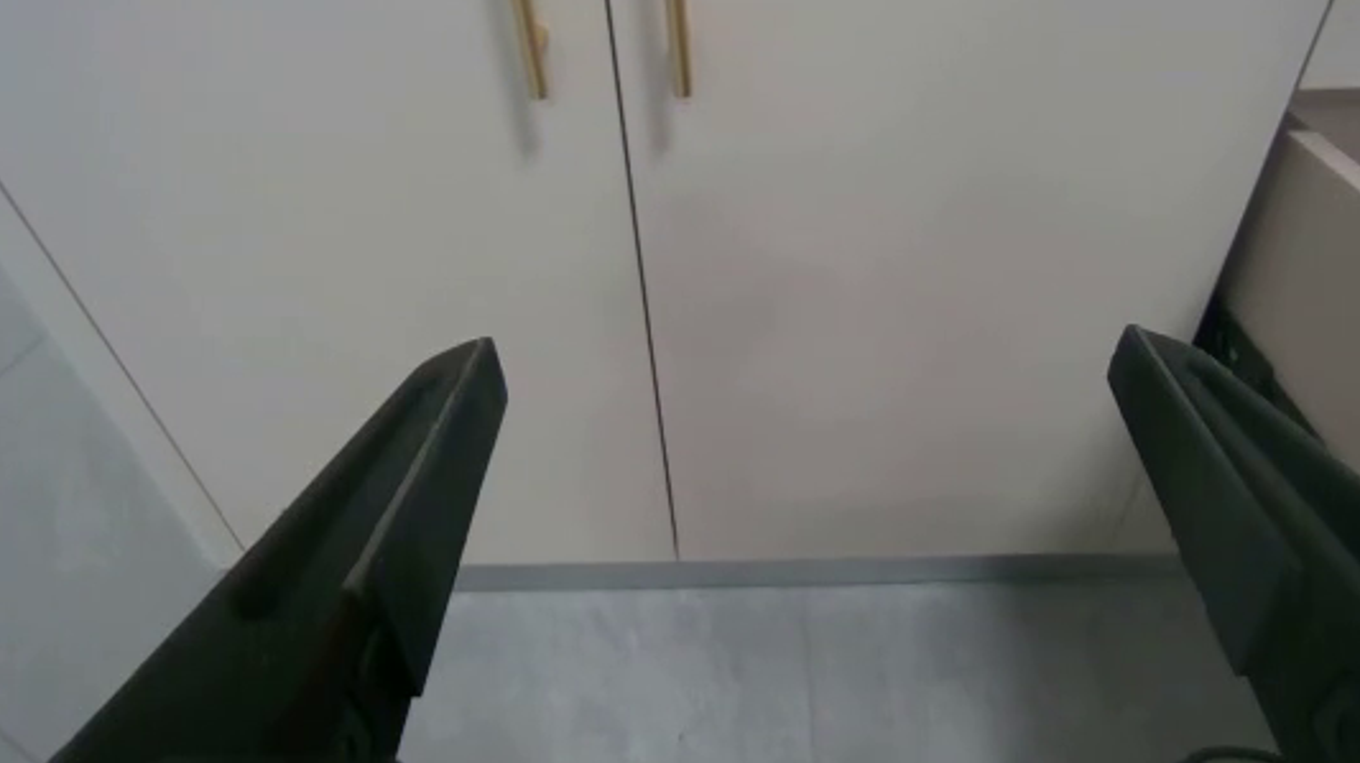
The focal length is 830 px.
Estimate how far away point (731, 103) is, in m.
0.486
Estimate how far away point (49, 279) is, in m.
0.554
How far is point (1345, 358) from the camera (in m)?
0.483
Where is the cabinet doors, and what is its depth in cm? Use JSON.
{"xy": [626, 236], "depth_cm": 54.1}
